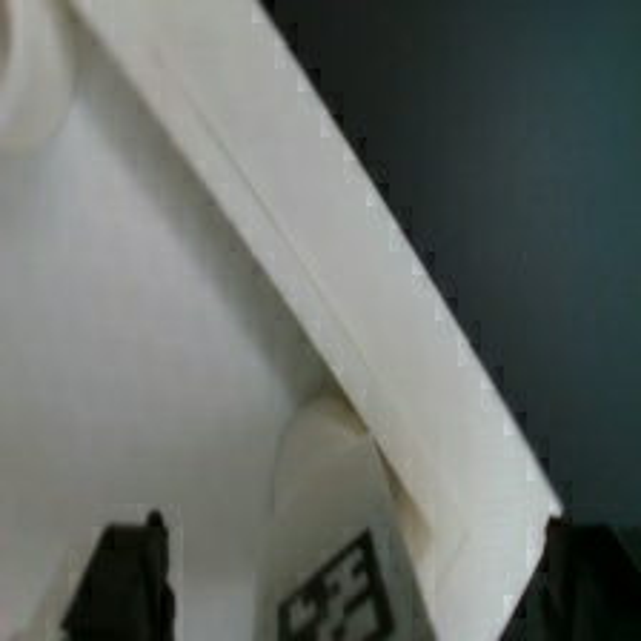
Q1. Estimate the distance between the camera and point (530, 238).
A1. Estimated at 15.0 centimetres.

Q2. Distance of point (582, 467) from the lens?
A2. About 16.0 centimetres from the camera.

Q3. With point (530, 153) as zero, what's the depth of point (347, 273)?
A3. Close to -3.1 centimetres.

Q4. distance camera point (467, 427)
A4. The camera is 12.4 centimetres from point (467, 427).

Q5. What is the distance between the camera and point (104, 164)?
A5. Somewhere near 13.1 centimetres.

